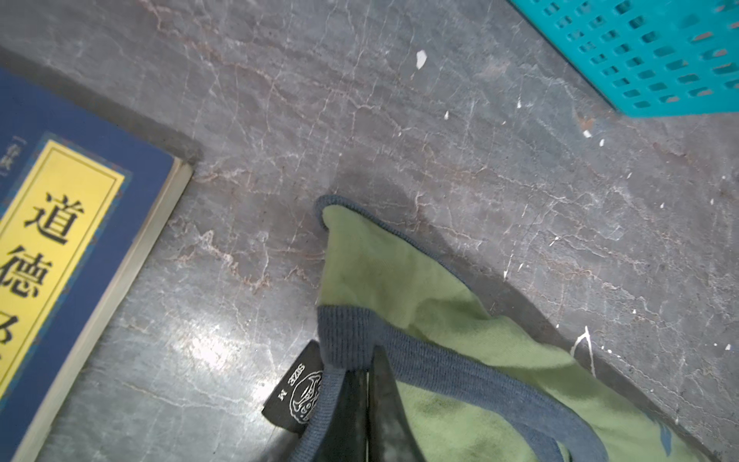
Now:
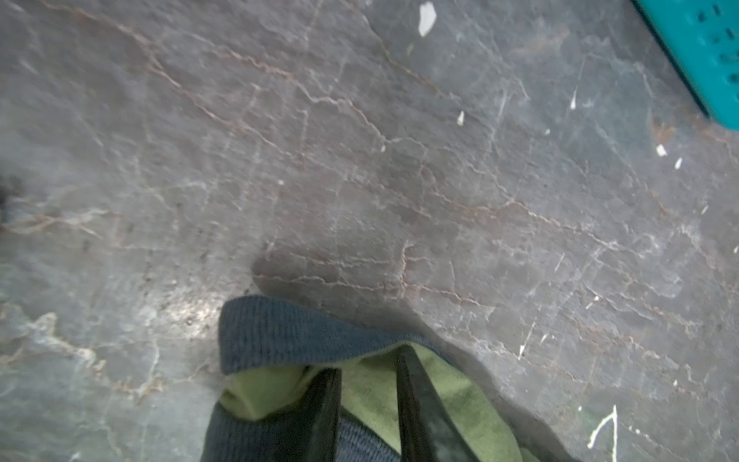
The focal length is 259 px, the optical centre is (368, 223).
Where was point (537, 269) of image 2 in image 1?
[509, 214]
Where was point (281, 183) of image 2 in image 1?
[340, 154]
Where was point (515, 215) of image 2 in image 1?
[489, 176]
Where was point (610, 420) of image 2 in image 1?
[584, 339]
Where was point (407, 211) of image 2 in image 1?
[417, 173]
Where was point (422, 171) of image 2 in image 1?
[425, 148]
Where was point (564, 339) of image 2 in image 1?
[536, 268]
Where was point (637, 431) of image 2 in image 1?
[609, 351]
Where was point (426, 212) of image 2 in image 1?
[429, 174]
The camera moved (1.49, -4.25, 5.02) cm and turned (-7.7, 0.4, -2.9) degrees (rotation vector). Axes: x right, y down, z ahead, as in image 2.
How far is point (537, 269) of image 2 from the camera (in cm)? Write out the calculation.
In image 1: (509, 214)
Lens distortion: small
With the camera's turn undone = (509, 214) rotated by (7.7, -0.4, 2.9) degrees = (509, 186)
Shift in y = 186 - 269 = -83 px
Pixels from centre = 186 - 223 = -37 px
Depth = (focal length · move down - pixels from centre · move ahead) / shift = (259 · (-4.25) - (-37) · 5.02) / (-83) = (-1100.75 - (-185.74)) / (-83) = -915.01 / (-83) = 11.0 cm
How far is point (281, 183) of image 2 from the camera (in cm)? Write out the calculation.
In image 1: (340, 154)
Lens distortion: small
With the camera's turn undone = (340, 154) rotated by (7.7, -0.4, 2.9) degrees = (341, 114)
Shift in y = 114 - 183 = -69 px
Pixels from centre = 114 - 223 = -109 px
Depth = (focal length · move down - pixels from centre · move ahead) / shift = (259 · (-4.25) - (-109) · 5.02) / (-69) = (-1100.75 - (-547.18)) / (-69) = -553.57 / (-69) = 8.0 cm
